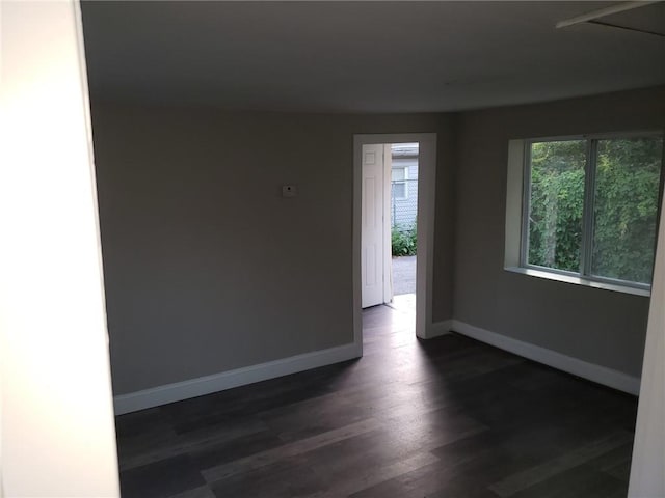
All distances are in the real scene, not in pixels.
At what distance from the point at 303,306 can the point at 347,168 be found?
1239mm

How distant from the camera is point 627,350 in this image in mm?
3980

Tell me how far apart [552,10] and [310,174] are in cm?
298

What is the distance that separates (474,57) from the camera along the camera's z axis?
219 centimetres

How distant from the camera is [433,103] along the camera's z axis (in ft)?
13.0

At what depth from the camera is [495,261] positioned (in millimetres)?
4980

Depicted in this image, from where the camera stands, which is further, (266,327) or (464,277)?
(464,277)

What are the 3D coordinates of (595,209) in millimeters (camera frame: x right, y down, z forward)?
(2070, -314, 4211)

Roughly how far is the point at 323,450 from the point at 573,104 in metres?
3.17

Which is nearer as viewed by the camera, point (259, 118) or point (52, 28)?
point (52, 28)

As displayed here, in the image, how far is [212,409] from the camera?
3.94 meters

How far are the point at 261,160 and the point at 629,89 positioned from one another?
267 centimetres

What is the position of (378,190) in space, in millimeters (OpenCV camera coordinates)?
(561, -713, 6504)

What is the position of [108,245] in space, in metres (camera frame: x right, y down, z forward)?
(-1.53, -0.02, 3.67)

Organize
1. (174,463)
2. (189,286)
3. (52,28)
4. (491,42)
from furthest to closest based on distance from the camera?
(189,286) → (174,463) → (491,42) → (52,28)

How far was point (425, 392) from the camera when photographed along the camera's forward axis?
4.16 m

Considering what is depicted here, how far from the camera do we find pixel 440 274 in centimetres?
537

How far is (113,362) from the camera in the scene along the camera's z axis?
3.81m

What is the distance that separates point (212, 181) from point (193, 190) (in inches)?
6.2

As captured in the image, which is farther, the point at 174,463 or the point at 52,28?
the point at 174,463

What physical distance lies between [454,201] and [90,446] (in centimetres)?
475

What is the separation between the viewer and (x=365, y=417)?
3.78 meters

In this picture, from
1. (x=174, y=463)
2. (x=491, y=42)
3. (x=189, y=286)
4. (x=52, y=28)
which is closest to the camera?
(x=52, y=28)
